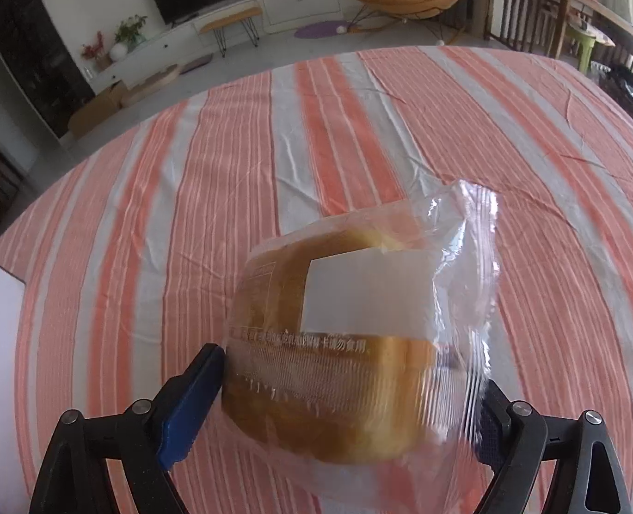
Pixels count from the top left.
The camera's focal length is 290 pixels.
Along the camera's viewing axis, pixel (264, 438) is 79 millimetres out.
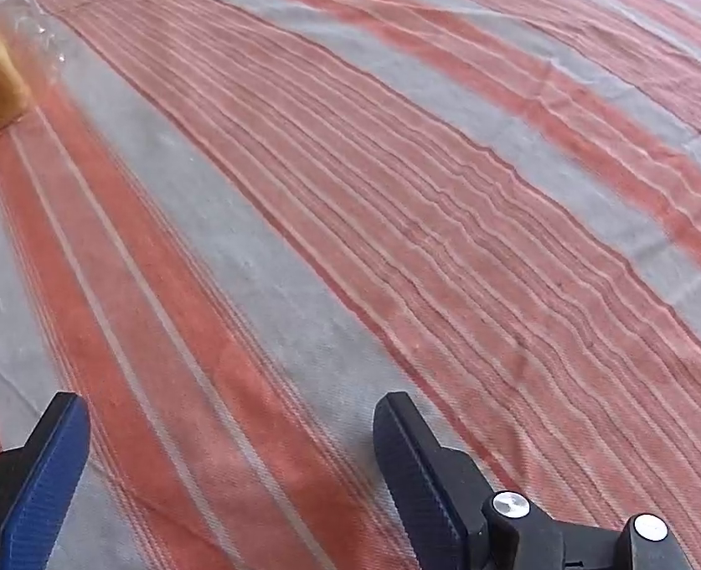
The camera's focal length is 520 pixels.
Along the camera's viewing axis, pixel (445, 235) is 164 millimetres out.
